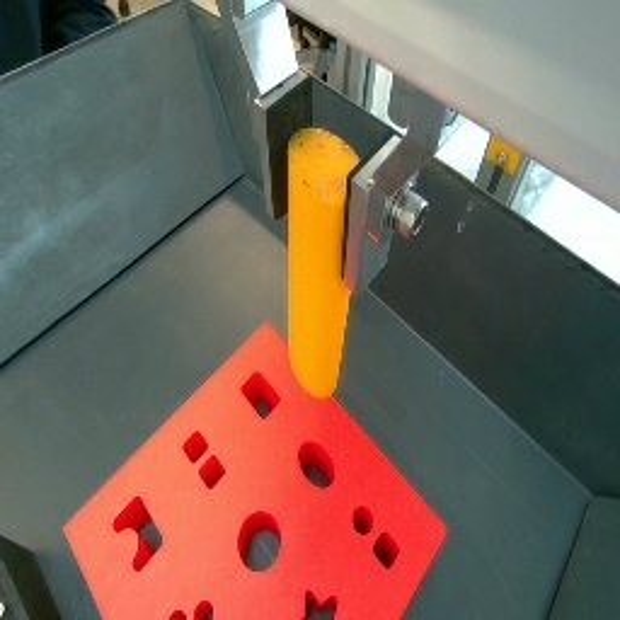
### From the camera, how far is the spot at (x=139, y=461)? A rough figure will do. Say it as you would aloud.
thirty-four centimetres

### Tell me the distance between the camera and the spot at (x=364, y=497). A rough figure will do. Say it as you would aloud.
thirty-three centimetres

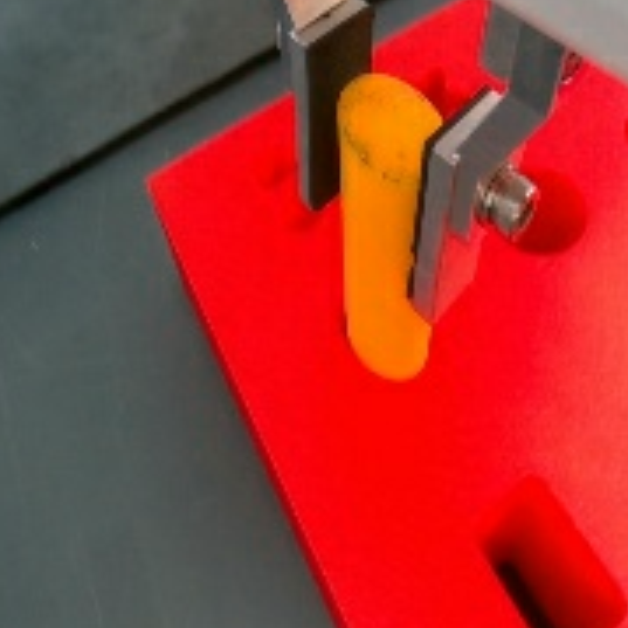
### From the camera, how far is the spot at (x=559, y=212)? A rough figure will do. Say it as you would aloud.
twenty-one centimetres

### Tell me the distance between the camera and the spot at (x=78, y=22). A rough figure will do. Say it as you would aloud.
thirty-two centimetres

